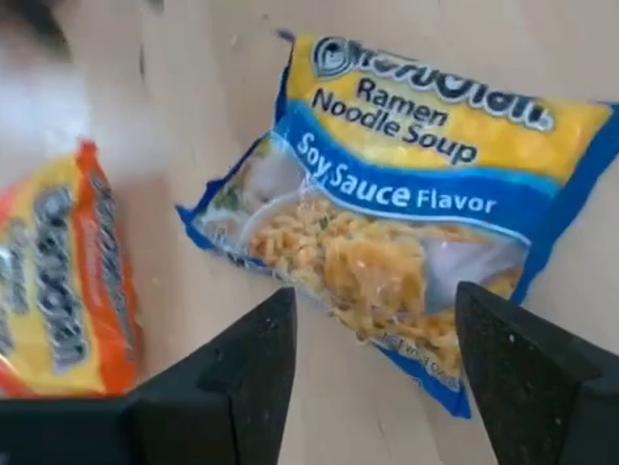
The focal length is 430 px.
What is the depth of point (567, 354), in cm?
6.8
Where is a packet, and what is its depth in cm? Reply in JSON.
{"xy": [408, 187], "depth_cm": 14.7}
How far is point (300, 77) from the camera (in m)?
0.180
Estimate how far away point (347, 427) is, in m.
0.166
